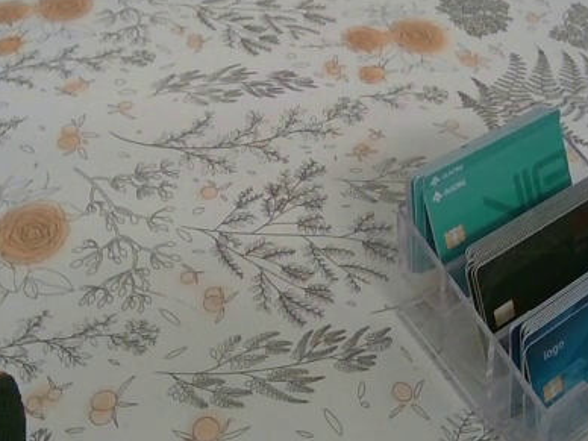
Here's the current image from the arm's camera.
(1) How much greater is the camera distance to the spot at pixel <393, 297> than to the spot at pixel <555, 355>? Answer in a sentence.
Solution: It's 59 mm deeper.
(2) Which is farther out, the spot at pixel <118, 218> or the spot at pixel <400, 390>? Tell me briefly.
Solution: Farther: the spot at pixel <118, 218>
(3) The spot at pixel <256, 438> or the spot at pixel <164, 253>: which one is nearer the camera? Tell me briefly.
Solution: The spot at pixel <256, 438>.
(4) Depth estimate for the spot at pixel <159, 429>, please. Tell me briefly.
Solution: Approximately 268 mm.
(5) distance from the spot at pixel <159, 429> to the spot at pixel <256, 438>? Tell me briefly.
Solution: Around 43 mm, point to point.
